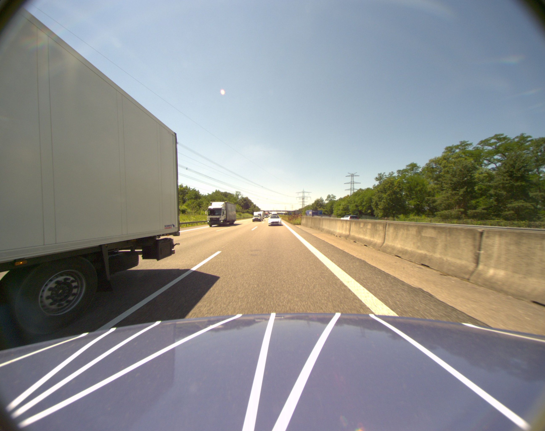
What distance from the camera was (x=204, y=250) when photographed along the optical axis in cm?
922

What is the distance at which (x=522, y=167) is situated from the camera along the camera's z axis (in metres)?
38.1

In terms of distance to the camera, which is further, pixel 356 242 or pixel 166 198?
pixel 356 242

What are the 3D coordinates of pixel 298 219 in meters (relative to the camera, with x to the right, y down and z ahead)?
(3.93, 0.28, 30.21)

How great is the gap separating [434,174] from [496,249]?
252 feet

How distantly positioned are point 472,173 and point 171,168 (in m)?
60.5

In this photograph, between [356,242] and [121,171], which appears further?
[356,242]

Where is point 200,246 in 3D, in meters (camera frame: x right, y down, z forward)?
(-4.09, 1.59, 10.65)

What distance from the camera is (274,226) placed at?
2616 cm

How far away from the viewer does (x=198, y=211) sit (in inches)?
2111

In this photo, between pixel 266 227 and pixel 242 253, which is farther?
pixel 266 227

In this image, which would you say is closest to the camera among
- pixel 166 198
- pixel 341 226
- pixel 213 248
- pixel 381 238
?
pixel 166 198

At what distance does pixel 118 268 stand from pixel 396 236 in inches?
322

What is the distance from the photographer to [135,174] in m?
4.03

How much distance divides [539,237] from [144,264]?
94.4 ft

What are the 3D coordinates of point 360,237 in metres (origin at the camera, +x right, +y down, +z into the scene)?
(4.41, 1.02, 9.66)

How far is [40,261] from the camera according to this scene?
2.35 meters

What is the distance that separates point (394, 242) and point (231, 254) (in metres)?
6.36

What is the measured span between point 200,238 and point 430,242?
13.2 meters

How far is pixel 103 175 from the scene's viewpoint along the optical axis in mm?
3285

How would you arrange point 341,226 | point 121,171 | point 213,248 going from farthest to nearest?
point 341,226 → point 213,248 → point 121,171

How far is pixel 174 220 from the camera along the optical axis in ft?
18.3

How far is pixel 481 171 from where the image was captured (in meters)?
51.4
